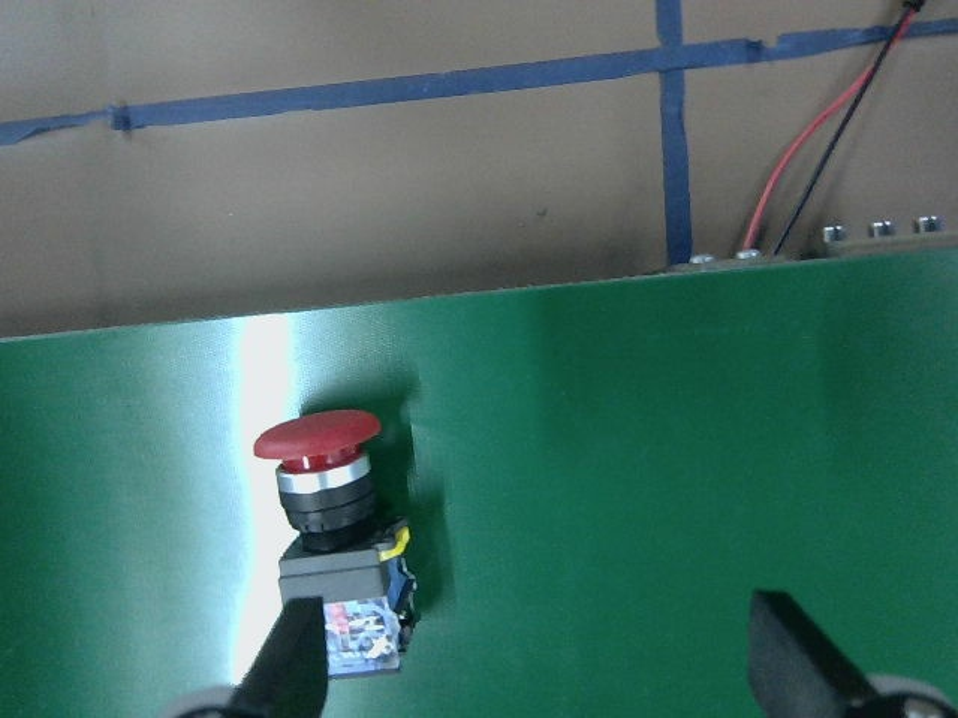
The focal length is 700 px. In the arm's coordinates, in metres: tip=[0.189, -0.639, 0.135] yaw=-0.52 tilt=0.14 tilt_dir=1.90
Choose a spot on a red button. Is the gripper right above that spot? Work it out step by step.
Red button: at (315, 442)
Going straight down, the gripper lands at: (541, 526)
Gap right in the picture ~ -0.067 m
Gap up in the picture ~ 0.033 m
Picture right, in the arm's axes = (cos(yaw), sin(yaw)) = (cos(-0.52), sin(-0.52)) = (0.868, -0.497)
Picture up, in the arm's axes = (-sin(yaw), cos(yaw)) = (0.497, 0.868)
Move = gap right * picture right + gap up * picture up = -0.067 * (0.868, -0.497) + 0.033 * (0.497, 0.868) = (-0.042, 0.062) m
Goal = tip + move = (0.189, -0.639) + (-0.042, 0.062) = (0.147, -0.577) m
Length of the move = sqrt((-0.042)**2 + 0.062**2) = 0.075 m
Lined up (within 0.02 m)? 0.075 >= 0.02, so no
